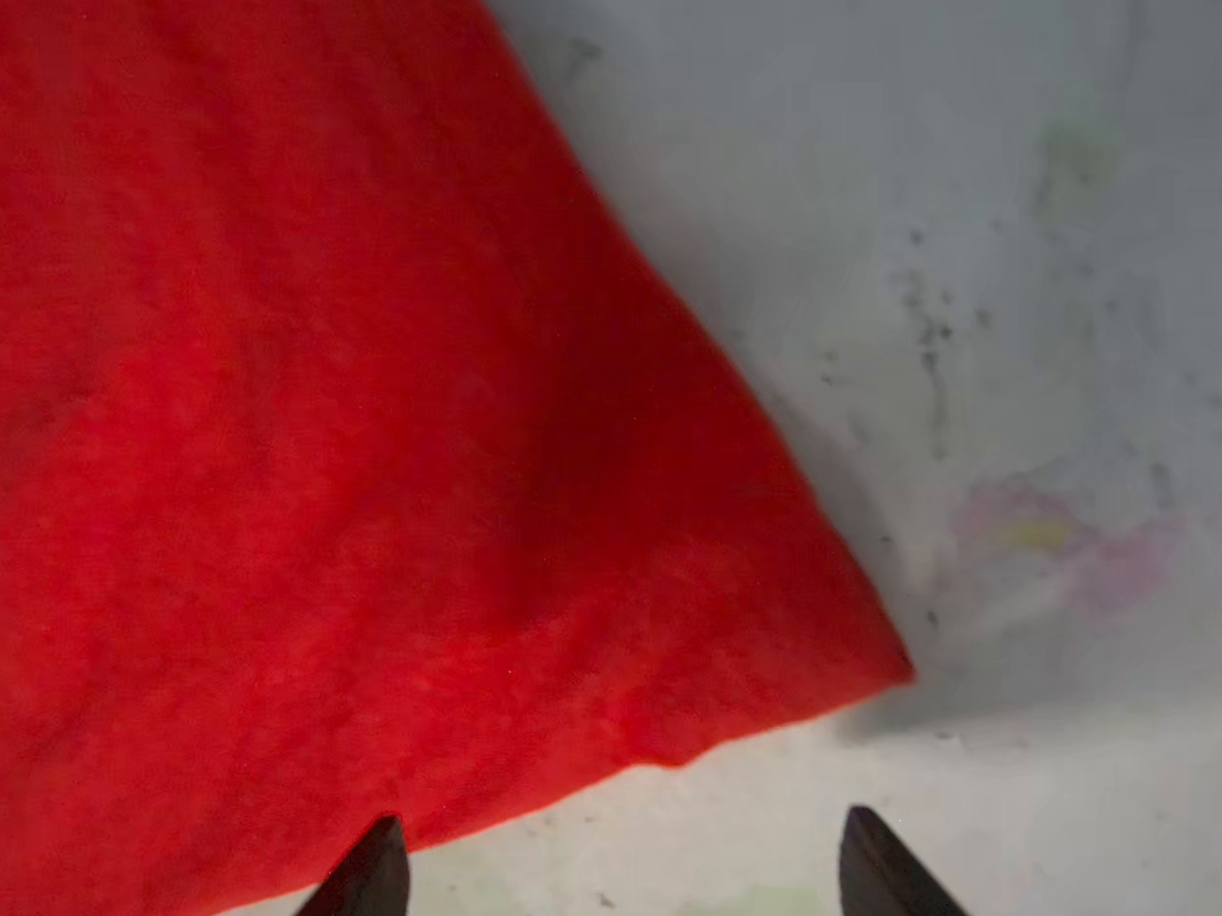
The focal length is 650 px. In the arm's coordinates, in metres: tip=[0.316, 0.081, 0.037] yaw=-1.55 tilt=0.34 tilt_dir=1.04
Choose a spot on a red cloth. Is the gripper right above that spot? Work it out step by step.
Red cloth: pixel (234, 491)
Going straight down, the gripper lands at: (647, 733)
Offset right in the image ≈ -0.081 m
Offset up in the image ≈ 0.035 m
Image right, in the arm's axes = (cos(yaw), sin(yaw)) = (cos(-1.55), sin(-1.55)) = (0.021, -1.000)
Image up, in the arm's axes = (-sin(yaw), cos(yaw)) = (1.000, 0.021)
Move = offset right · image right + offset up · image up = -0.081 · (0.021, -1.000) + 0.035 · (1.000, 0.021) = (0.033, 0.082) m
Target = tip + move = (0.316, 0.081) + (0.033, 0.082) = (0.349, 0.163) m
Length of the move = √(0.033² + 0.082²) = 0.088 m
Lined up (within 0.02 m)? 0.088 ≥ 0.02, so no
